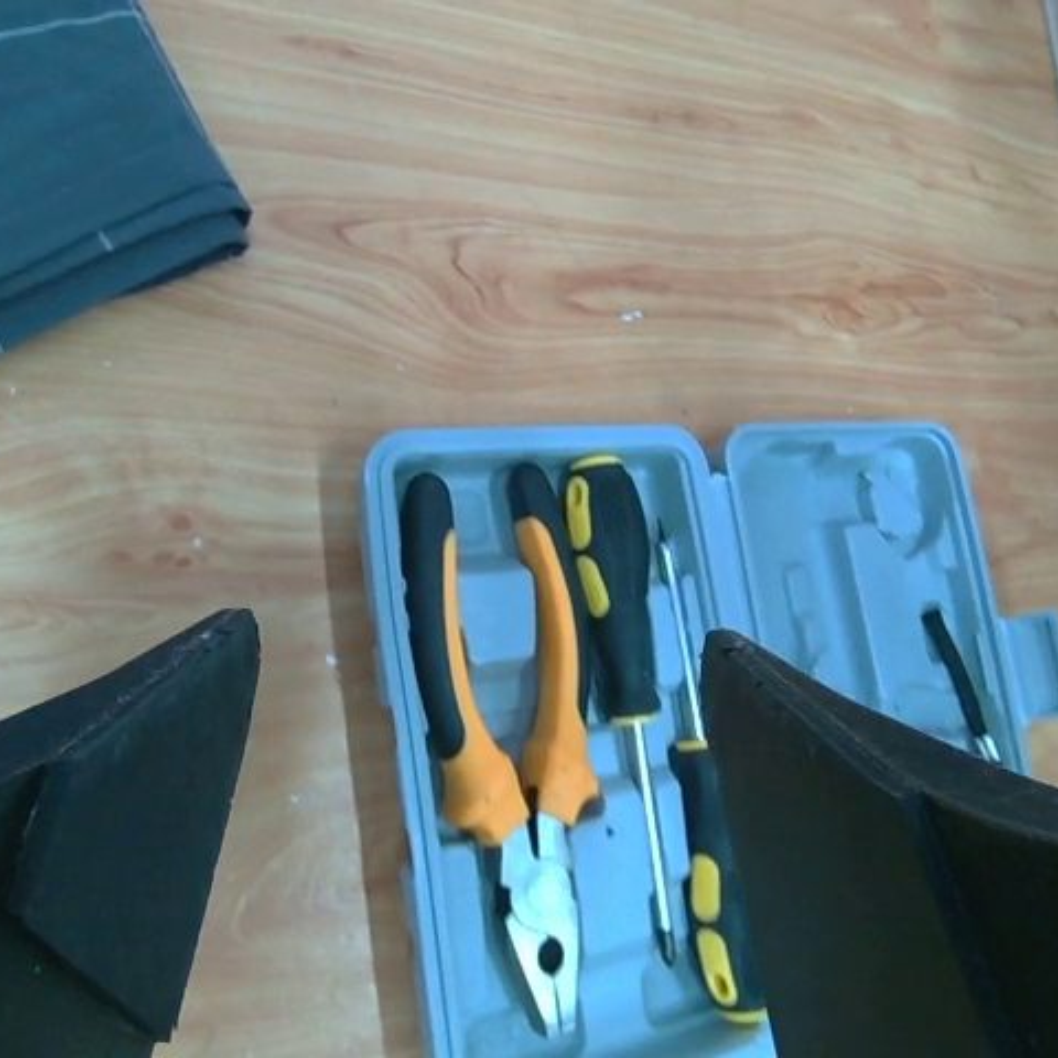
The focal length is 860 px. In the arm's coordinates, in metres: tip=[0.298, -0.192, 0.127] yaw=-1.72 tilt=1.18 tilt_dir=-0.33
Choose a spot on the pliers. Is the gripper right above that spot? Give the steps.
Pliers: at (519, 816)
Going straight down, the gripper lands at: (326, 692)
Gap right in the image ≈ 0.052 m
Gap up in the image ≈ -0.033 m
Image right, in the arm's axes = (cos(yaw), sin(yaw)) = (cos(-1.72), sin(-1.72)) = (-0.149, -0.989)
Image up, in the arm's axes = (-sin(yaw), cos(yaw)) = (0.989, -0.149)
Move = gap right · image right + gap up · image up = 0.052 · (-0.149, -0.989) + (-0.033) · (0.989, -0.149) = (-0.040, -0.047) m
Goal = tip + move = (0.298, -0.192) + (-0.040, -0.047) = (0.258, -0.239) m
Distance to move = √((-0.040)² + (-0.047)²) = 0.062 m
Lined up (within 0.02 m)? 0.062 ≥ 0.02, so no
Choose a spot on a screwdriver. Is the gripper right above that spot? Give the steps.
Screwdriver: at (607, 527)
Going straight down, the gripper lands at: (326, 692)
Gap right in the image ≈ 0.078 m
Gap up in the image ≈ 0.052 m
Image right, in the arm's axes = (cos(yaw), sin(yaw)) = (cos(-1.72), sin(-1.72)) = (-0.149, -0.989)
Image up, in the arm's axes = (-sin(yaw), cos(yaw)) = (0.989, -0.149)
Move = gap right · image right + gap up · image up = 0.078 · (-0.149, -0.989) + 0.052 · (0.989, -0.149) = (0.040, -0.085) m
Goal = tip + move = (0.298, -0.192) + (0.040, -0.085) = (0.338, -0.277) m
Distance to move = √(0.040² + (-0.085)²) = 0.094 m
Lined up (within 0.02 m)? 0.094 ≥ 0.02, so no
